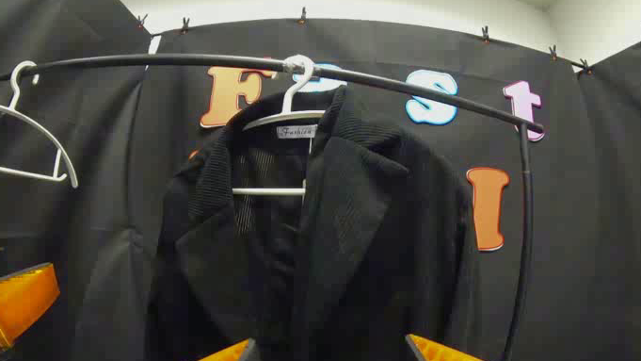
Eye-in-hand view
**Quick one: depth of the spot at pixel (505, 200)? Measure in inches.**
36.3 inches

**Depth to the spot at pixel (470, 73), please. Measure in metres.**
1.048 metres

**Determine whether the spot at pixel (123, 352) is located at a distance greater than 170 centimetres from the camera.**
nope

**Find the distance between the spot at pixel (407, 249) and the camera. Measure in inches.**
11.2 inches

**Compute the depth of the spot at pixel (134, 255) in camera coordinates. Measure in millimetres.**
947 millimetres

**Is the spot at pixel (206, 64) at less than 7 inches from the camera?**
nope

